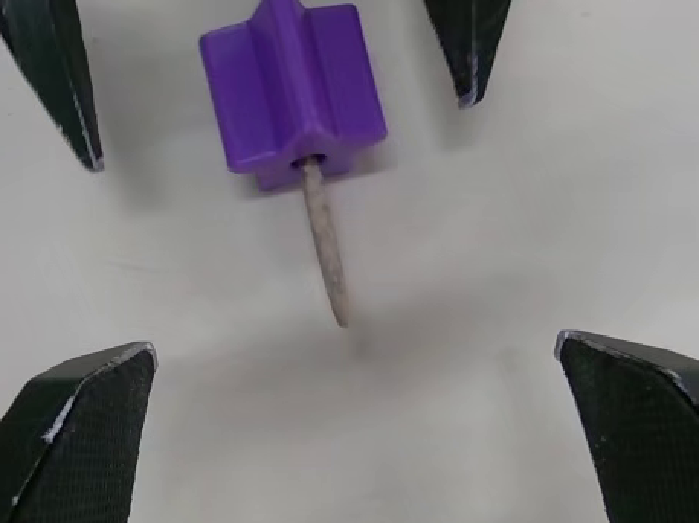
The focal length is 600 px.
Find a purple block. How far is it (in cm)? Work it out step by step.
Position in the image: (289, 72)
Endpoints: (213, 104), (369, 67)
Apparent size = sqrt((369 - 213)^2 + (104 - 67)^2) = 160 px
Actual size: about 3.6 cm
Distance = focal length * actual size / apparent size = 600 * 3.6 / 160 = 13.5 cm
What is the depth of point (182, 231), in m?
0.148
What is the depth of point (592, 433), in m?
0.094
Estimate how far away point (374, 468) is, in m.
0.137
